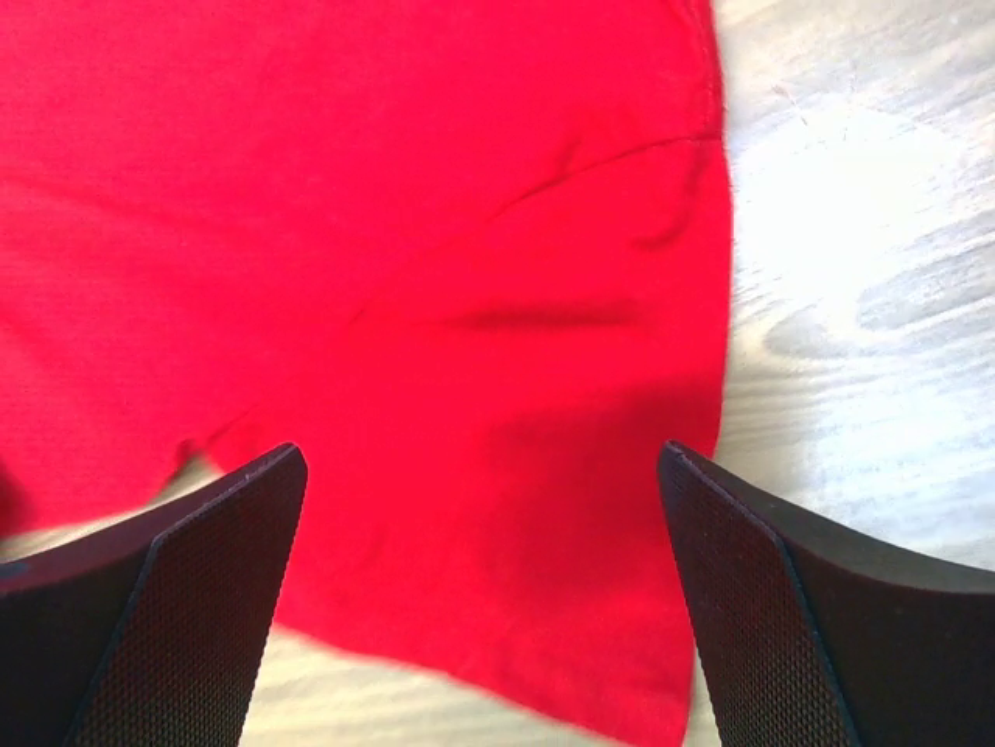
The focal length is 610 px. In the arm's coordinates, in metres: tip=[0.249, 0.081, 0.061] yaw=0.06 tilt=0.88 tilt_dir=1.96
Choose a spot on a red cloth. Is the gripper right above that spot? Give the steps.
Red cloth: at (409, 240)
Where the gripper would land: (540, 429)
Error right in the image ~ -0.045 m
Error up in the image ~ 0.063 m
Image right, in the arm's axes = (cos(yaw), sin(yaw)) = (cos(0.06), sin(0.06)) = (0.998, 0.060)
Image up, in the arm's axes = (-sin(yaw), cos(yaw)) = (-0.060, 0.998)
Move = error right * image right + error up * image up = -0.045 * (0.998, 0.060) + 0.063 * (-0.060, 0.998) = (-0.049, 0.060) m
Target = tip + move = (0.249, 0.081) + (-0.049, 0.060) = (0.200, 0.141) m
Distance to move = sqrt((-0.049)**2 + 0.060**2) = 0.077 m
Lined up (within 0.02 m)? 0.077 >= 0.02, so no
